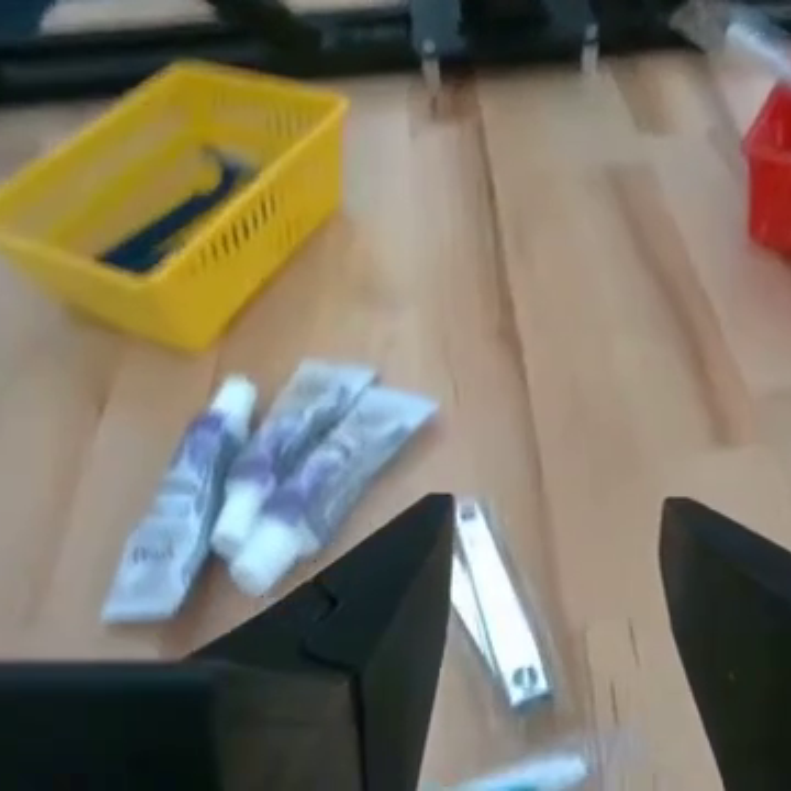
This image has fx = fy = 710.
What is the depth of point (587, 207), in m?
0.387
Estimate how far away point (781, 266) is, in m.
0.353
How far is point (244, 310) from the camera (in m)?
0.344
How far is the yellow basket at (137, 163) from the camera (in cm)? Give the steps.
True size ~ 11.8 cm
Edge pixels: (101, 116), (273, 273)
Size in the image = sqrt((273 - 101)**2 + (273 - 116)**2) = 233 px
Distance from the camera = focal length * true size / size in the image = 710 * 11.8 / 233 = 36.0 cm
